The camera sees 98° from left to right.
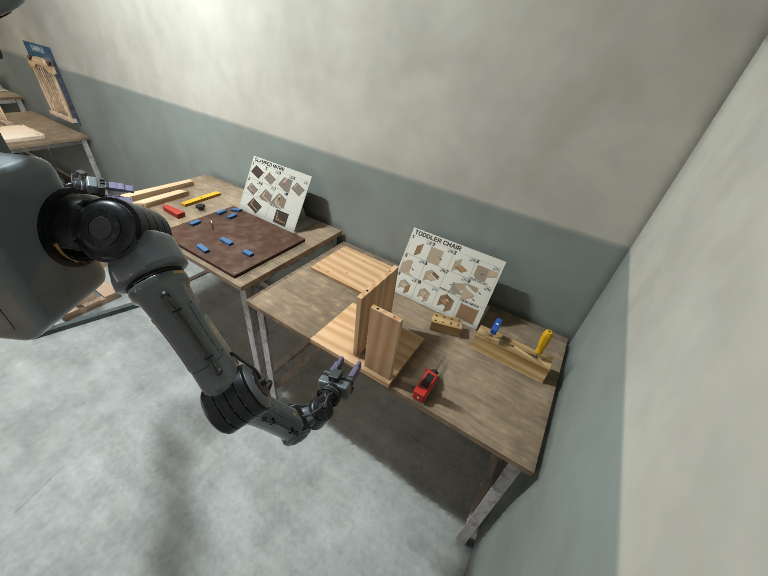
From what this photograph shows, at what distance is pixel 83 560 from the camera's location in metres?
1.262

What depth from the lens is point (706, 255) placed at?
0.571 meters

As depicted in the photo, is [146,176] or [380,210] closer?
[380,210]

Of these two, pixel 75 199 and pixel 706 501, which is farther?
pixel 75 199

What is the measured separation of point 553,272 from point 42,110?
471.2 centimetres

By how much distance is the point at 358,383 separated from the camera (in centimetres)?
202.2

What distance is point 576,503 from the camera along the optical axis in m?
0.620

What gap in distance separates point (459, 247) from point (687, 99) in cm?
78.8

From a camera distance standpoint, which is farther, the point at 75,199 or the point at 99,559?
the point at 99,559

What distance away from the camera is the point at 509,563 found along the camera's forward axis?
0.842m

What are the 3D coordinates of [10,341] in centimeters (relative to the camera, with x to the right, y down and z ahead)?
(-223.6, 32.0, 199.8)

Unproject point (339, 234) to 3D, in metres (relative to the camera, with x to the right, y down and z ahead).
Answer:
(-0.241, -0.290, 1.811)

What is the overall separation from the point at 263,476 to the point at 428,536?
78.8 centimetres

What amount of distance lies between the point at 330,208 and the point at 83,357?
1.708 m

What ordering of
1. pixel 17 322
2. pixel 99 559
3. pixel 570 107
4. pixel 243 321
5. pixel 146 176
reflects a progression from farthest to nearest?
1. pixel 146 176
2. pixel 243 321
3. pixel 99 559
4. pixel 570 107
5. pixel 17 322

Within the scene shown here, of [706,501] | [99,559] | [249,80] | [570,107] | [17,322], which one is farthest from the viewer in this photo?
[249,80]

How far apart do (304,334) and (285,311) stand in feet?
0.509

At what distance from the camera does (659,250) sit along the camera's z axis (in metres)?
0.828

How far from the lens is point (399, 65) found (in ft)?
4.140

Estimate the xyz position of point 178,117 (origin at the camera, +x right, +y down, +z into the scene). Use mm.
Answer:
(-1317, -1092, 2138)

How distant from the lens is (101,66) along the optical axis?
91.89 inches

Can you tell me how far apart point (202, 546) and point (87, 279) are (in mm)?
1294

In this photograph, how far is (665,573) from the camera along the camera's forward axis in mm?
338
